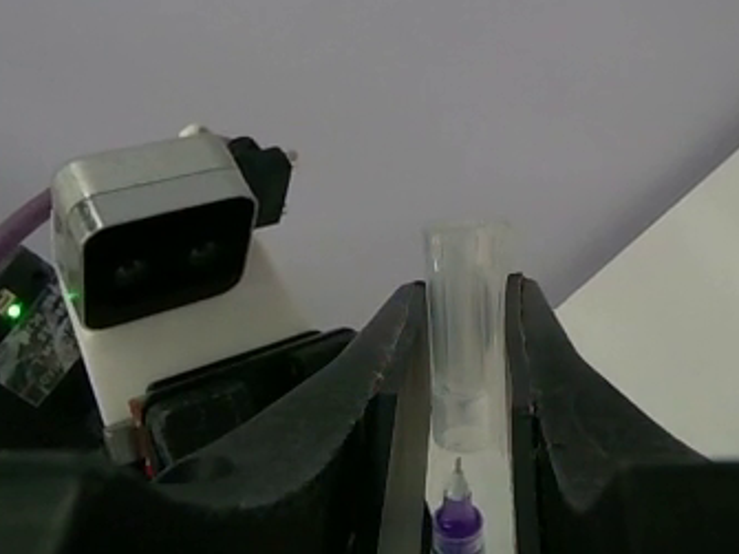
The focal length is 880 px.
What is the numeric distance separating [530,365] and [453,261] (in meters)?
0.050

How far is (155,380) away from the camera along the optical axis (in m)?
0.236

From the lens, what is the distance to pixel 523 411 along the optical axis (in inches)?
3.61

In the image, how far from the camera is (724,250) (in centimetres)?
59.4

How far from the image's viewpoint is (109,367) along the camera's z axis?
0.236 meters

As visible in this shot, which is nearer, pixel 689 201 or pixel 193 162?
pixel 193 162

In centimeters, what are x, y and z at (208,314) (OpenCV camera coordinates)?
(-4.3, 1.0, 24.7)

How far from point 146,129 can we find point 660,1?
393mm

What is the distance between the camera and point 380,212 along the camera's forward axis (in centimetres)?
69.8

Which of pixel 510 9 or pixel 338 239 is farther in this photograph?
pixel 338 239

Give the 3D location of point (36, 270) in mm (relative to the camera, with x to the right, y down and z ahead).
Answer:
(-100, -3, 282)

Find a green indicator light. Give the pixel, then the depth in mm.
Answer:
[9, 310], 272 mm

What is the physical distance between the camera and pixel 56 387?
0.277 m

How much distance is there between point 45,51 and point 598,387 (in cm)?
60.1

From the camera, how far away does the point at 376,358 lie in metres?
0.110

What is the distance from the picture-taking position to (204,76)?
0.635m

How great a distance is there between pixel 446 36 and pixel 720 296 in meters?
0.271

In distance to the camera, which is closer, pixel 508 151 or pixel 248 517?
pixel 248 517
